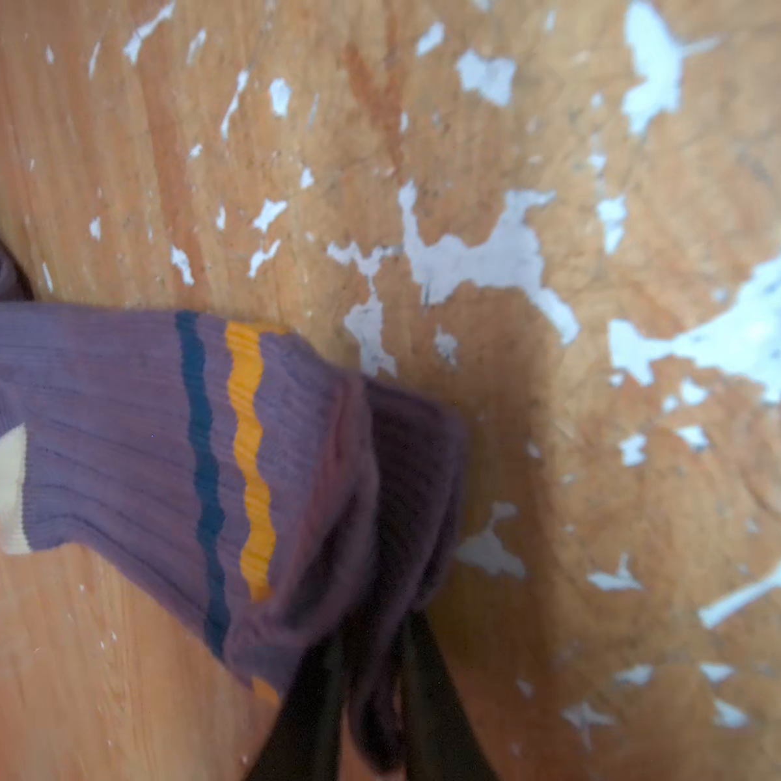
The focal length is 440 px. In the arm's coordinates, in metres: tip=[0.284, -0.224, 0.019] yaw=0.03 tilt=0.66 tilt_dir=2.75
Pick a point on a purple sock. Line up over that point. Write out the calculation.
Purple sock: pixel (139, 440)
Where the gripper would land: (365, 629)
Error right in the picture ≈ -0.086 m
Error up in the picture ≈ 0.022 m
Picture right, in the arm's axes = (cos(yaw), sin(yaw)) = (cos(0.03), sin(0.03)) = (1.000, 0.030)
Picture up, in the arm's axes = (-sin(yaw), cos(yaw)) = (-0.030, 1.000)
Move = error right * picture right + error up * picture up = -0.086 * (1.000, 0.030) + 0.022 * (-0.030, 1.000) = (-0.087, 0.019) m
Goal = tip + move = (0.284, -0.224) + (-0.087, 0.019) = (0.197, -0.205) m
Length of the move = sqrt((-0.087)^2 + 0.019^2) = 0.089 m
Lined up to begin with (within 0.02 m)? 0.089 >= 0.02, so no
